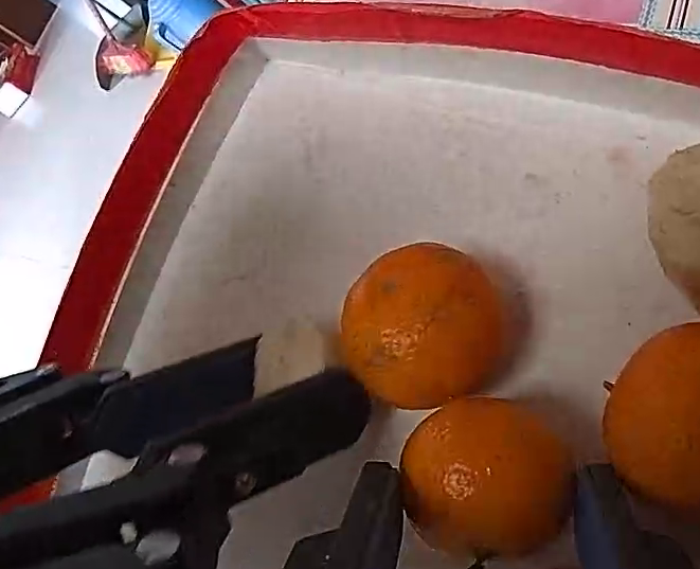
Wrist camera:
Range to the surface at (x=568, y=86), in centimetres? about 15.6 centimetres
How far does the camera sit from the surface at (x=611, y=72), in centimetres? about 14.1 centimetres
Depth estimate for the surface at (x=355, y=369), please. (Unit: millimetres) about 145 millimetres
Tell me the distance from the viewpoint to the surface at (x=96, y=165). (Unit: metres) about 2.008 metres
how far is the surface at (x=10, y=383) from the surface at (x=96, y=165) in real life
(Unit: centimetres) about 203.3 centimetres
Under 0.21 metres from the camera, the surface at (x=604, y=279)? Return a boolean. true
